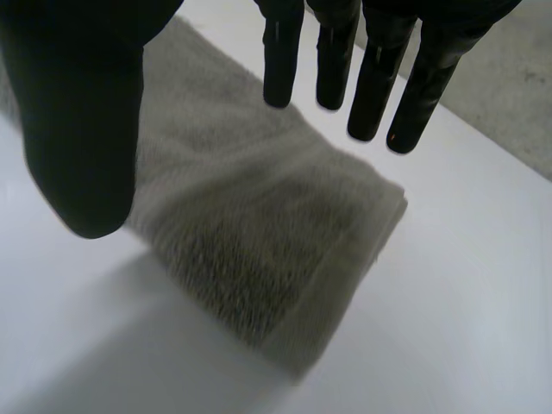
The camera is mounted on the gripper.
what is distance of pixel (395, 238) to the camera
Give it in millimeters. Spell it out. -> Two hundred fifty millimetres.
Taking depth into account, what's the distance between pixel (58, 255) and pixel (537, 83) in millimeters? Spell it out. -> Six hundred seventy-three millimetres.
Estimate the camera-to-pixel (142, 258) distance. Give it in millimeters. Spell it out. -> One hundred fifty-six millimetres.
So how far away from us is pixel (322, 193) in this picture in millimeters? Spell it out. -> Two hundred forty-seven millimetres.
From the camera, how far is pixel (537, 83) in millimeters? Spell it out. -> Five hundred thirty millimetres.
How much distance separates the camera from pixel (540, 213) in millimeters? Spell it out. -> Four hundred twenty-eight millimetres.
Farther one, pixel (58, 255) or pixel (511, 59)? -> Pixel (511, 59).
